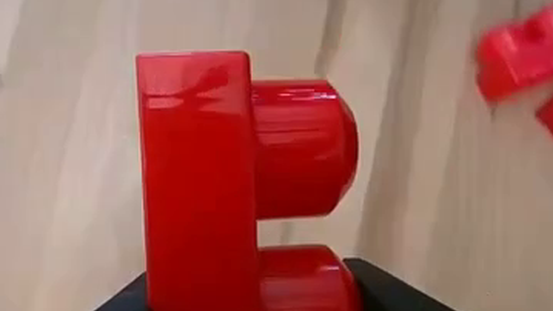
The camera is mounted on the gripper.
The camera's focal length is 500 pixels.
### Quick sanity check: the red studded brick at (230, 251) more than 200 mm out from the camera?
nope

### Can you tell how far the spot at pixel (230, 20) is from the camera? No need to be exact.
Close to 320 mm.

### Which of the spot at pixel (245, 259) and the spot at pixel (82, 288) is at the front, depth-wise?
The spot at pixel (245, 259) is the nearer one.

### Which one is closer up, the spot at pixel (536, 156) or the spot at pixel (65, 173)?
The spot at pixel (65, 173) is in front.

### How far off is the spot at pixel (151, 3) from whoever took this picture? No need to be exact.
I'd estimate 311 mm.

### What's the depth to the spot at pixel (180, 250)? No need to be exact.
About 80 mm from the camera.

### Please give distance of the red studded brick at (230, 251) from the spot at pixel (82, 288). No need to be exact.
Roughly 234 mm.

